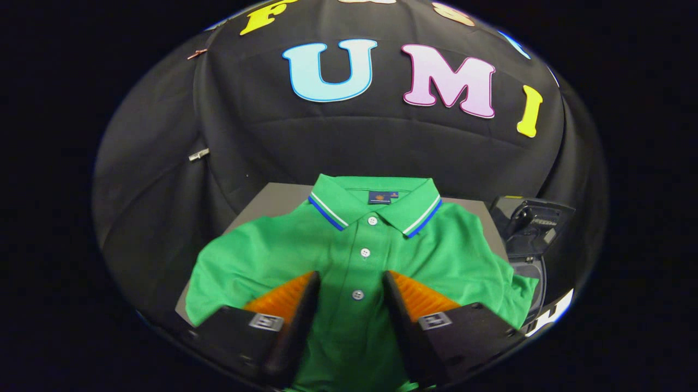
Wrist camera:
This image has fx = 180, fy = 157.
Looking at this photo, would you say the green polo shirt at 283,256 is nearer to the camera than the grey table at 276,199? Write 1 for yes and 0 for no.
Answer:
1
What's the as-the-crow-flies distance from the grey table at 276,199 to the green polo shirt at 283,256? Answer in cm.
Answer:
It comes to 14.1 cm.
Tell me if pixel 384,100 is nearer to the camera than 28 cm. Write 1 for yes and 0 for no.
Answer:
0
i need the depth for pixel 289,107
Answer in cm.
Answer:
It's 53.4 cm away.
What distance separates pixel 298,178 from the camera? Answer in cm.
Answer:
Looks like 75.4 cm.
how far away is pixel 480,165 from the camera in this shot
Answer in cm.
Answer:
That's 61.2 cm.
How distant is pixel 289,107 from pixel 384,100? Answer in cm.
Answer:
Just about 34.5 cm.
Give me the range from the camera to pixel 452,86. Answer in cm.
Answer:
It's 41.4 cm away.
